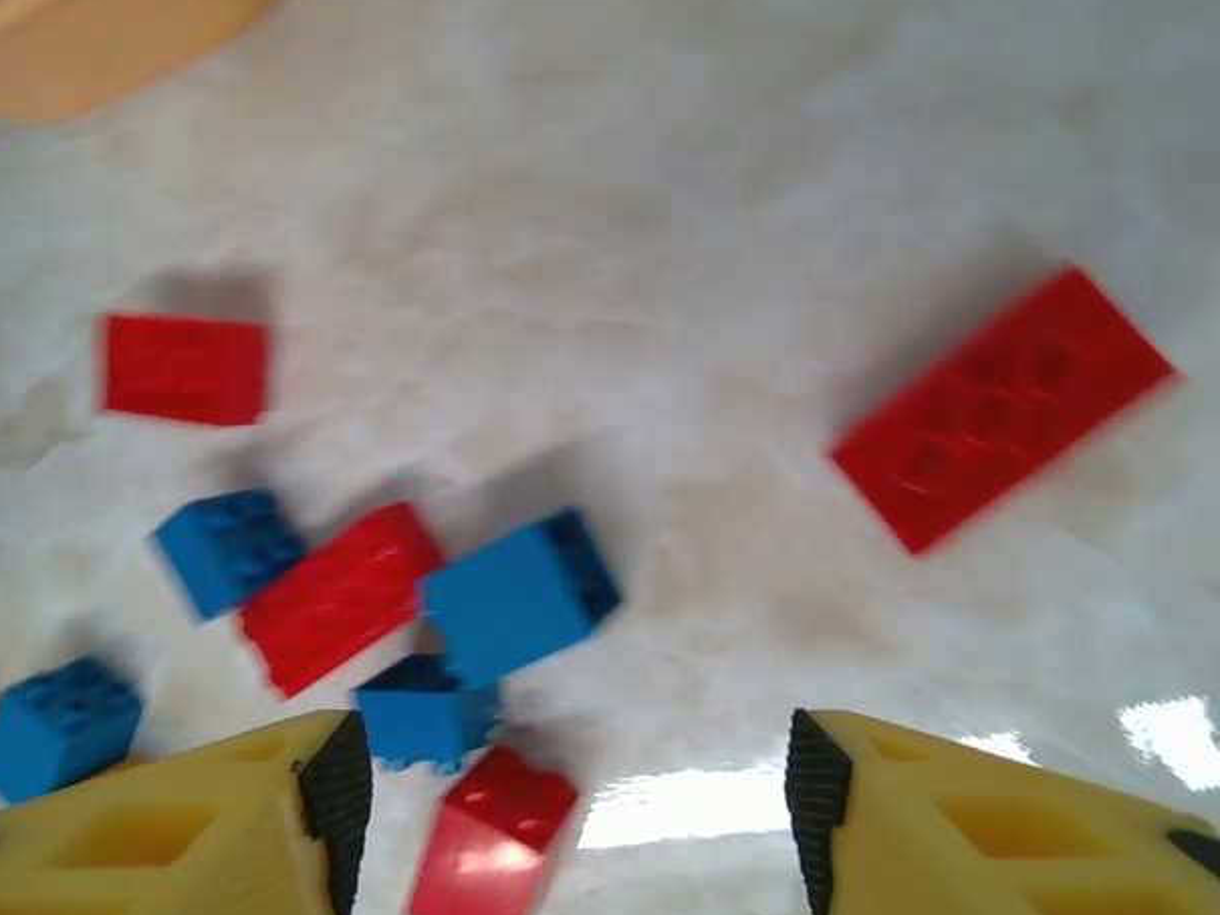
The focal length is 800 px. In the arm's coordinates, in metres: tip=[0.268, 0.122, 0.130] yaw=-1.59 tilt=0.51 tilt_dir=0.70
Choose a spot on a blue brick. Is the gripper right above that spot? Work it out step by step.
Blue brick: at (226, 547)
Where the gripper would land: (739, 551)
Offset right in the picture ~ -0.143 m
Offset up in the picture ~ -0.004 m
Picture right, in the arm's axes = (cos(yaw), sin(yaw)) = (cos(-1.59), sin(-1.59)) = (-0.019, -1.000)
Picture up, in the arm's axes = (-sin(yaw), cos(yaw)) = (1.000, -0.019)
Move = offset right * picture right + offset up * picture up = -0.143 * (-0.019, -1.000) + (-0.004) * (1.000, -0.019) = (-0.001, 0.143) m
Target = tip + move = (0.268, 0.122) + (-0.001, 0.143) = (0.267, 0.265) m
Length of the move = sqrt((-0.001)**2 + 0.143**2) = 0.143 m
Lined up (within 0.02 m)? 0.143 >= 0.02, so no
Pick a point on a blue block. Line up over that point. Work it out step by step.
Blue block: at (65, 722)
Where the gripper would land: (739, 551)
Offset right in the picture ~ -0.211 m
Offset up in the picture ~ -0.066 m
Picture right, in the arm's axes = (cos(yaw), sin(yaw)) = (cos(-1.59), sin(-1.59)) = (-0.019, -1.000)
Picture up, in the arm's axes = (-sin(yaw), cos(yaw)) = (1.000, -0.019)
Move = offset right * picture right + offset up * picture up = -0.211 * (-0.019, -1.000) + (-0.066) * (1.000, -0.019) = (-0.062, 0.212) m
Target = tip + move = (0.268, 0.122) + (-0.062, 0.212) = (0.206, 0.334) m
Length of the move = sqrt((-0.062)**2 + 0.212**2) = 0.221 m
Lined up before moving (within 0.02 m)? 0.221 >= 0.02, so no
